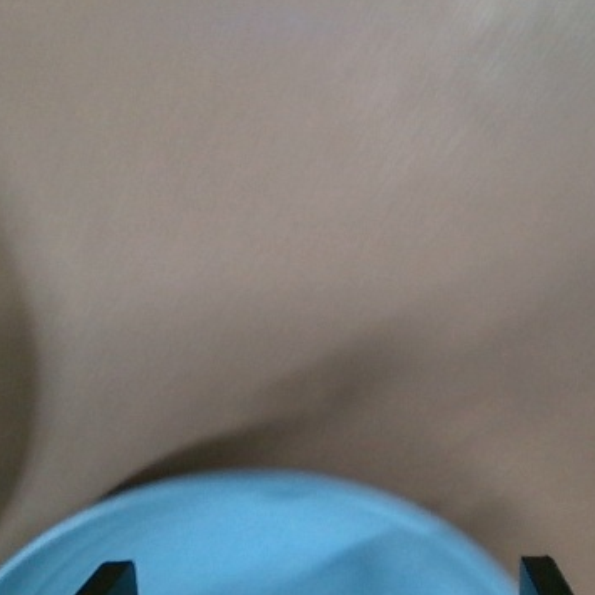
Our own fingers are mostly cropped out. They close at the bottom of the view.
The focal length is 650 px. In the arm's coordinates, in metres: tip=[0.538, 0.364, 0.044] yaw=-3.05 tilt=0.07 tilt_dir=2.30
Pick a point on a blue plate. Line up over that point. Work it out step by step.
Blue plate: at (320, 587)
Where the gripper would land: (333, 498)
Gap right in the image ≈ -0.005 m
Gap up in the image ≈ -0.032 m
Image right, in the arm's axes = (cos(yaw), sin(yaw)) = (cos(-3.05), sin(-3.05)) = (-0.996, -0.091)
Image up, in the arm's axes = (-sin(yaw), cos(yaw)) = (0.091, -0.996)
Move = gap right × image right + gap up × image up = -0.005 × (-0.996, -0.091) + (-0.032) × (0.091, -0.996) = (0.002, 0.032) m
New position = tip + move = (0.538, 0.364) + (0.002, 0.032) = (0.540, 0.396) m
Distance to move = √(0.002² + 0.032²) = 0.032 m
Already lined up (within 0.02 m)? 0.032 ≥ 0.02, so no
